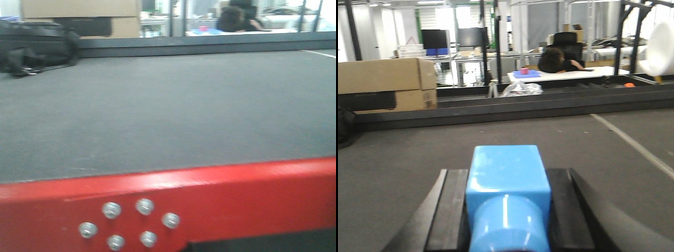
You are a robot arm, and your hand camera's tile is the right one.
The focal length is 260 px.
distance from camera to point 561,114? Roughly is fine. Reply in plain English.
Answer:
The distance between the lens and point 561,114 is 111 cm.
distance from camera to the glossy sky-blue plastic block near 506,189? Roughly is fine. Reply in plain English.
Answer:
The distance between the lens and the glossy sky-blue plastic block near 506,189 is 9 cm.
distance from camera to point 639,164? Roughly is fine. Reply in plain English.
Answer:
The distance between the lens and point 639,164 is 70 cm.
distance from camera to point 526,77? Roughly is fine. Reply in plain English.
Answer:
The distance between the lens and point 526,77 is 224 cm.
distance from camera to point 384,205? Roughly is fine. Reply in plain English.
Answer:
The distance between the lens and point 384,205 is 60 cm.
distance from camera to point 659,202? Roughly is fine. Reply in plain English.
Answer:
The distance between the lens and point 659,202 is 54 cm.
